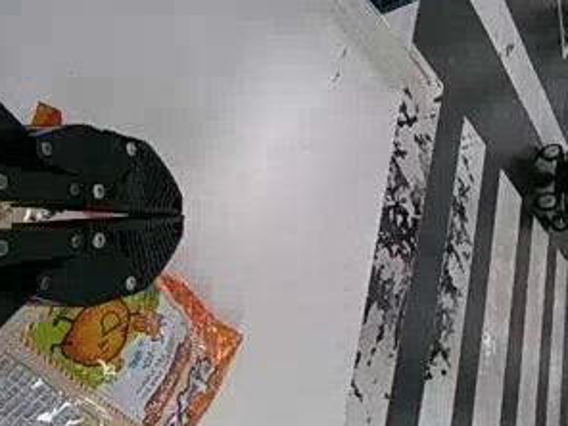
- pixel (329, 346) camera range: 0.5 m
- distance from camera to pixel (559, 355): 4.2 m
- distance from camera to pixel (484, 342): 2.7 m
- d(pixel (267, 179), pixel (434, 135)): 2.1 m
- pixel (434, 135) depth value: 2.3 m
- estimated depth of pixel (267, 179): 0.4 m
